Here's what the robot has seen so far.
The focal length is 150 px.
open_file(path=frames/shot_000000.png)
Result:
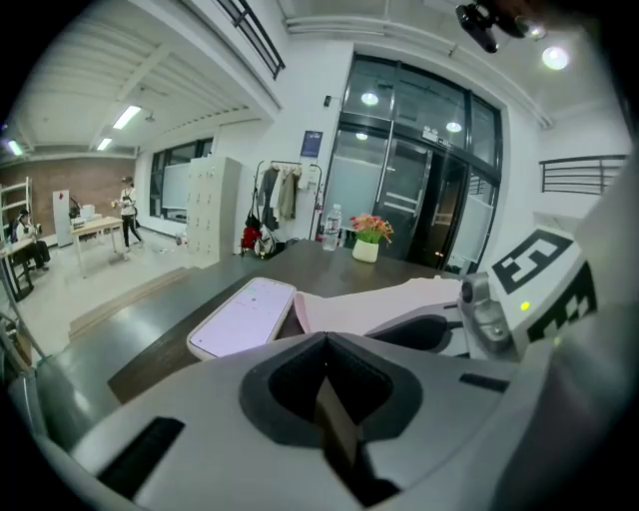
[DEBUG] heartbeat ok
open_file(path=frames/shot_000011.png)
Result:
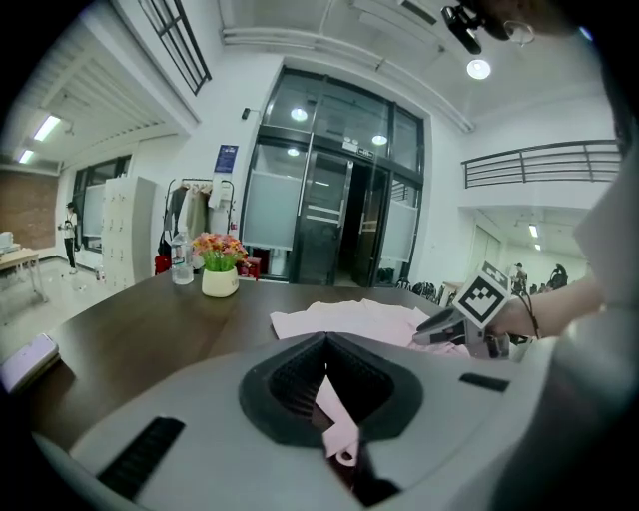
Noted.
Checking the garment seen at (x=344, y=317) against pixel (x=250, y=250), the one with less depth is the garment seen at (x=344, y=317).
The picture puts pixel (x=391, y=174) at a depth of 2.6 m.
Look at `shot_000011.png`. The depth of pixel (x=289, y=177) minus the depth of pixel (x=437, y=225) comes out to -0.5 m.
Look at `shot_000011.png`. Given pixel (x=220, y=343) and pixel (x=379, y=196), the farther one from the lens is pixel (x=379, y=196).
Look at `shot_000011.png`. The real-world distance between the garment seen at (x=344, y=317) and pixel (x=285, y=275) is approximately 2.4 m.
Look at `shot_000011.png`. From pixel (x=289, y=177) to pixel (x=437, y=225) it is 3.2 m.
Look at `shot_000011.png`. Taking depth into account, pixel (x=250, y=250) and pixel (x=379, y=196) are 2.7 m apart.
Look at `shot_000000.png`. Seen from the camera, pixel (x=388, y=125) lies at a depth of 2.0 m.
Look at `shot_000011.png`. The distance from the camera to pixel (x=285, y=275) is 2.7 m.
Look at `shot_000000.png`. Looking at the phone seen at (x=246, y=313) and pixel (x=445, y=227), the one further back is pixel (x=445, y=227).
